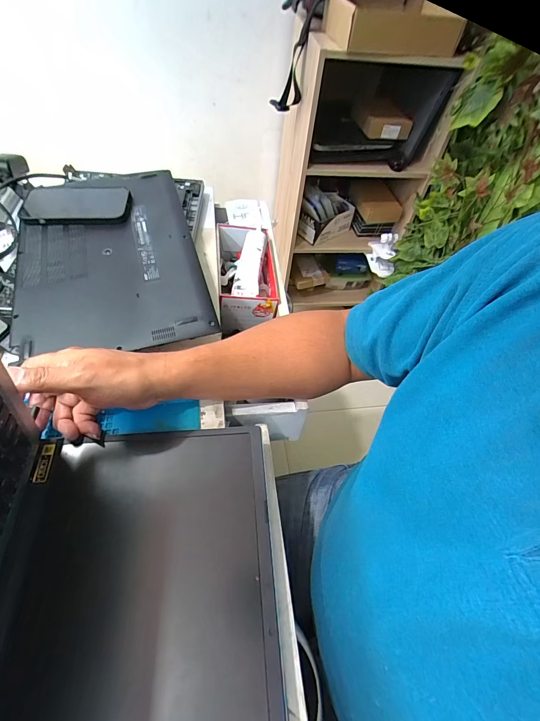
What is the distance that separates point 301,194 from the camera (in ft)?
3.422

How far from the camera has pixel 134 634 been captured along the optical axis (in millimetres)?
343

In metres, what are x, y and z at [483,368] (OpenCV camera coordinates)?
(0.152, 0.006, 0.248)

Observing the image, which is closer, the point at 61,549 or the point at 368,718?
the point at 368,718

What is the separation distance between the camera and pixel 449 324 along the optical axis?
281mm

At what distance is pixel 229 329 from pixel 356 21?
25.72 inches

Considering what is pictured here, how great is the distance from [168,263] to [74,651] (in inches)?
16.81

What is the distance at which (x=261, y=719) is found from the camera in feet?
1.026

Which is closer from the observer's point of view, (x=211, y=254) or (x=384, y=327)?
(x=384, y=327)

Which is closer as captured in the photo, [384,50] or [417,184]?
[384,50]

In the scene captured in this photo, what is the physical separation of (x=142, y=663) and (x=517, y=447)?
37.4 centimetres

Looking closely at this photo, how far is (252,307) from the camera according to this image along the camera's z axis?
539 millimetres

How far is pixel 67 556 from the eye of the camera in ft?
1.176

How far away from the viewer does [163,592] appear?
0.376 m

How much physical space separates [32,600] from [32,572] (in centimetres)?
2.3

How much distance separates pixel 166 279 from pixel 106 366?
180 millimetres

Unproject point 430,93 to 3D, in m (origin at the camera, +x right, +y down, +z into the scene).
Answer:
(0.397, -0.660, 0.862)

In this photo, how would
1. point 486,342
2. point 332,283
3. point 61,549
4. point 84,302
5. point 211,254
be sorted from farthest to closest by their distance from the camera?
point 332,283 > point 211,254 > point 84,302 > point 61,549 > point 486,342

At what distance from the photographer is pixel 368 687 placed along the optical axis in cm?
28.3

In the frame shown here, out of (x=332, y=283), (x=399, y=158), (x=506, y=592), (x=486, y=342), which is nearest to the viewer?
(x=506, y=592)

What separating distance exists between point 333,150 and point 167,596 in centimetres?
107.3

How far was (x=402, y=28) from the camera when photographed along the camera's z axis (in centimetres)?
77.4

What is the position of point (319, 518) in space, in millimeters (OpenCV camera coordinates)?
(70, 225, 495)
